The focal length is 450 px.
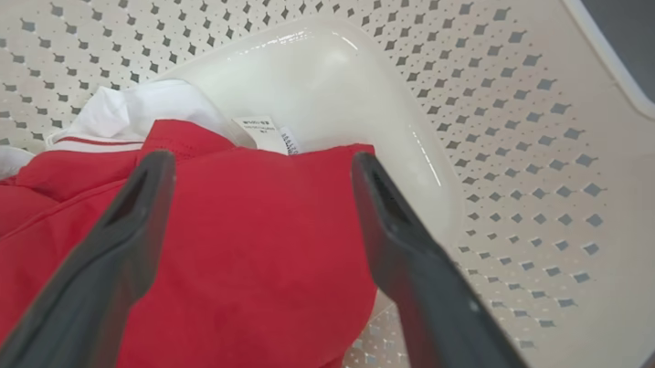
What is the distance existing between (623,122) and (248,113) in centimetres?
19.0

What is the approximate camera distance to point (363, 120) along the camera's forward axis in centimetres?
29.7

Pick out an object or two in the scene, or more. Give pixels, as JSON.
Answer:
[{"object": "bright red fabric garments", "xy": [237, 275]}]

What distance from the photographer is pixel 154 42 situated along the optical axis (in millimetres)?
238

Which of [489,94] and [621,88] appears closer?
[621,88]

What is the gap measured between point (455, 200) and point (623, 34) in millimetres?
236

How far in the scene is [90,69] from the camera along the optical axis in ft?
0.732

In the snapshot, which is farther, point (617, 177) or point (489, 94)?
point (489, 94)

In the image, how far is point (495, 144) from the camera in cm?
24.0

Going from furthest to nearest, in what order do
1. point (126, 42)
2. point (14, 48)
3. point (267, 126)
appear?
point (267, 126) > point (126, 42) > point (14, 48)

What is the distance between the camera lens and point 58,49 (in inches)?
7.79

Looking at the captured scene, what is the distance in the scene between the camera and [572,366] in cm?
17.1

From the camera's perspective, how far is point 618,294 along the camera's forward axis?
0.180 metres

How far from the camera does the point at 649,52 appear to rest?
15.07 inches

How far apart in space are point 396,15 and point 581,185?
12.4cm

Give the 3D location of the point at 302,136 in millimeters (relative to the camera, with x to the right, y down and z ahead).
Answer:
(-15, -31, 286)

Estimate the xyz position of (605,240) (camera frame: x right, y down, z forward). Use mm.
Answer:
(110, 22, 194)

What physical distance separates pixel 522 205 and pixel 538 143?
0.031m
